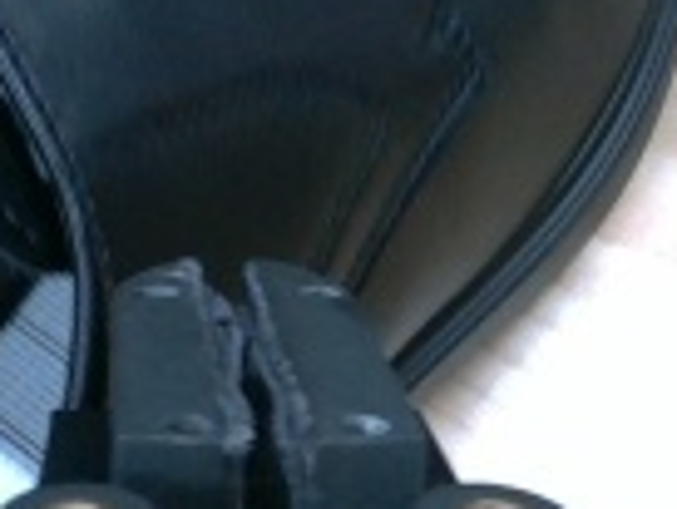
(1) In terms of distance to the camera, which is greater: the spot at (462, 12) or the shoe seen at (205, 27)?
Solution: spot at (462, 12)
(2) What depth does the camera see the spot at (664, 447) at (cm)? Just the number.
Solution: 17.9
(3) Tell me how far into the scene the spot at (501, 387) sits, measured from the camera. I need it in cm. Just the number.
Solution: 18.7
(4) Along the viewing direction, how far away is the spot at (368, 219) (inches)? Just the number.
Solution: 5.8
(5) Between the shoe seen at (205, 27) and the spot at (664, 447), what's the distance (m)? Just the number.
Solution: 0.106
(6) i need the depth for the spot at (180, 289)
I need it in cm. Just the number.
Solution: 10.1
